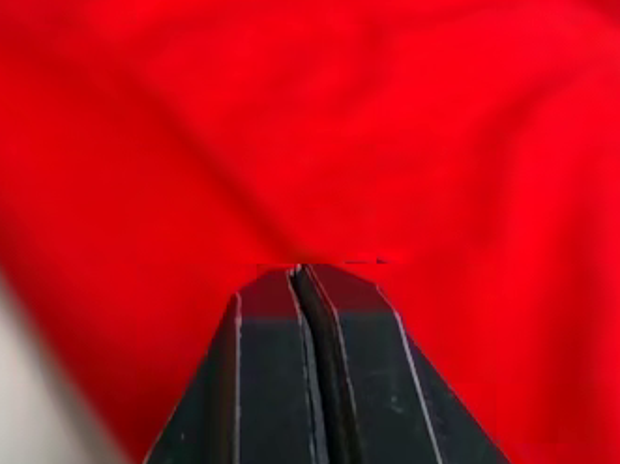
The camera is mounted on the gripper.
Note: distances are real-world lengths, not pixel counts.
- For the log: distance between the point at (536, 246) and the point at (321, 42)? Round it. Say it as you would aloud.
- eight centimetres
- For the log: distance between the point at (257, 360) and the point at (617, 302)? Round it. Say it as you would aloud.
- eleven centimetres
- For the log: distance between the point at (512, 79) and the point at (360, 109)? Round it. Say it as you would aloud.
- six centimetres
